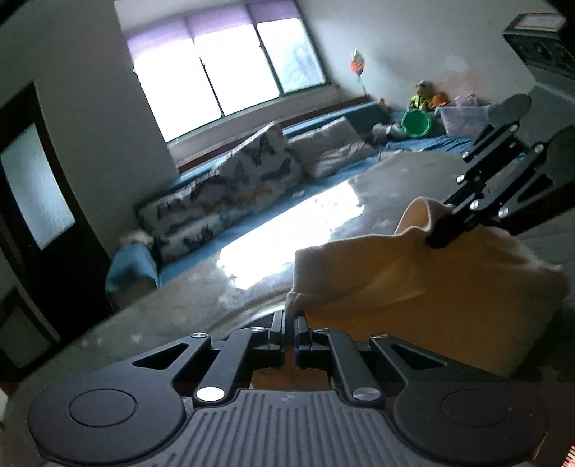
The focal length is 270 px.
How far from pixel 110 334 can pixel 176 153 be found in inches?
86.99

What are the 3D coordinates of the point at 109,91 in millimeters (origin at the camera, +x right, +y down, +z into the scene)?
(-1260, -1135, 1294)

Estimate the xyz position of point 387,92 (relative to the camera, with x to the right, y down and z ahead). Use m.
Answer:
(0.960, -1.583, 2.154)

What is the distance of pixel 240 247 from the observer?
1.556 feet

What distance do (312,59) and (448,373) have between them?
11.214ft

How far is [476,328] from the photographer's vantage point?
0.520 ft

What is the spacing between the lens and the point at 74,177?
4.484ft

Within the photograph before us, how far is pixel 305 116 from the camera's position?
220.7 centimetres

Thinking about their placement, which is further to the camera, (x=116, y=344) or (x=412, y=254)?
(x=116, y=344)

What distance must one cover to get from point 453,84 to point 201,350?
2.416 metres

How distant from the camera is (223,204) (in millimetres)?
1644

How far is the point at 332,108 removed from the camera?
90.44 inches

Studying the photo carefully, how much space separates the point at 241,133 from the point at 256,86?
628mm

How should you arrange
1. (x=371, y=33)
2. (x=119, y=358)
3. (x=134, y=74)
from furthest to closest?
(x=371, y=33)
(x=134, y=74)
(x=119, y=358)

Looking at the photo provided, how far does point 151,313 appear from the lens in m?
0.391

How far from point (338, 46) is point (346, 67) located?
0.888ft

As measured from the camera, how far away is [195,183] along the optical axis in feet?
5.369

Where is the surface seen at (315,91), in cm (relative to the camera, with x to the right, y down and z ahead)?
(29.1, -181.0, 258.4)

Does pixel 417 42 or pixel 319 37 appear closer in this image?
pixel 417 42

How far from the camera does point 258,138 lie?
171.9 centimetres

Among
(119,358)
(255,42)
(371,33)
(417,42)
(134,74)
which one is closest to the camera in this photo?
(119,358)

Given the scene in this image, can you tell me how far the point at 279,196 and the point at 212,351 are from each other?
5.412 feet

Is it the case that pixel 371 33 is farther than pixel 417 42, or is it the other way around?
pixel 371 33
